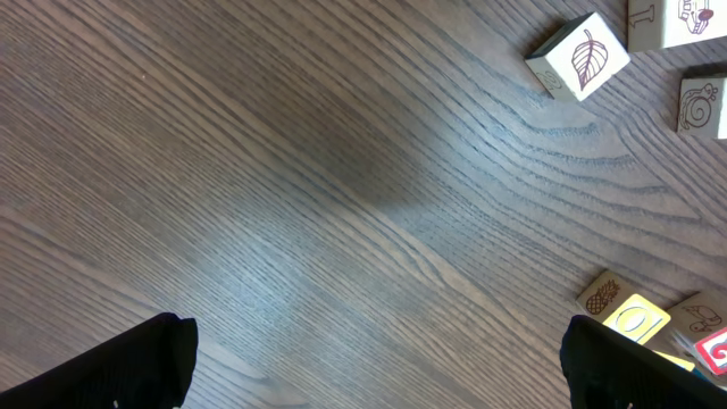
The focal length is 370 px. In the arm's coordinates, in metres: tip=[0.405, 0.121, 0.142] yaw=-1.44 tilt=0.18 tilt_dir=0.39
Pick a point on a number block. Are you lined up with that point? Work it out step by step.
Number block: at (700, 317)
Going straight down, the gripper lands at: (374, 195)
Gap right in the image ≈ 0.206 m
Gap up in the image ≈ -0.068 m
Image right, in the arm's axes = (cos(yaw), sin(yaw)) = (cos(-1.44), sin(-1.44)) = (0.130, -0.991)
Image up, in the arm's axes = (-sin(yaw), cos(yaw)) = (0.991, 0.130)
Move = gap right × image right + gap up × image up = 0.206 × (0.130, -0.991) + (-0.068) × (0.991, 0.130) = (-0.041, -0.213) m
Goal = tip + move = (0.405, 0.121) + (-0.041, -0.213) = (0.364, -0.092) m
Distance to move = √((-0.041)² + (-0.213)²) = 0.217 m
Lined up (within 0.02 m)? 0.217 ≥ 0.02, so no
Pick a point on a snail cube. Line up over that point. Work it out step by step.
Snail cube: at (702, 107)
Going straight down, the gripper lands at: (374, 195)
Gap right in the image ≈ 0.171 m
Gap up in the image ≈ 0.058 m
Image right, in the arm's axes = (cos(yaw), sin(yaw)) = (cos(-1.44), sin(-1.44)) = (0.130, -0.991)
Image up, in the arm's axes = (-sin(yaw), cos(yaw)) = (0.991, 0.130)
Move = gap right × image right + gap up × image up = 0.171 × (0.130, -0.991) + 0.058 × (0.991, 0.130) = (0.080, -0.162) m
Goal = tip + move = (0.405, 0.121) + (0.080, -0.162) = (0.485, -0.041) m
Distance to move = √(0.080² + (-0.162)²) = 0.181 m
Lined up already (within 0.02 m)? 0.181 ≥ 0.02, so no
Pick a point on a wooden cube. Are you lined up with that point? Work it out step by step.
Wooden cube: at (574, 63)
Going straight down, the gripper lands at: (374, 195)
Gap right in the image ≈ 0.096 m
Gap up in the image ≈ 0.078 m
Image right, in the arm's axes = (cos(yaw), sin(yaw)) = (cos(-1.44), sin(-1.44)) = (0.130, -0.991)
Image up, in the arm's axes = (-sin(yaw), cos(yaw)) = (0.991, 0.130)
Move = gap right × image right + gap up × image up = 0.096 × (0.130, -0.991) + 0.078 × (0.991, 0.130) = (0.090, -0.085) m
Goal = tip + move = (0.405, 0.121) + (0.090, -0.085) = (0.495, 0.036) m
Distance to move = √(0.090² + (-0.085)²) = 0.124 m
Lined up (within 0.02 m)? 0.124 ≥ 0.02, so no
